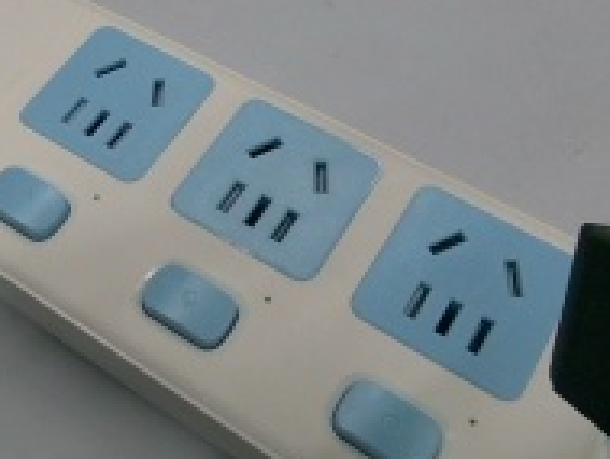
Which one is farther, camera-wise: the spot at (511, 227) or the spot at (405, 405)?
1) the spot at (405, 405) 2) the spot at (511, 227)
2
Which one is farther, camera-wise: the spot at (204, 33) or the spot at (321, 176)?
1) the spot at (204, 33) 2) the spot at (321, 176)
1
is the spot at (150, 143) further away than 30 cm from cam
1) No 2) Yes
1
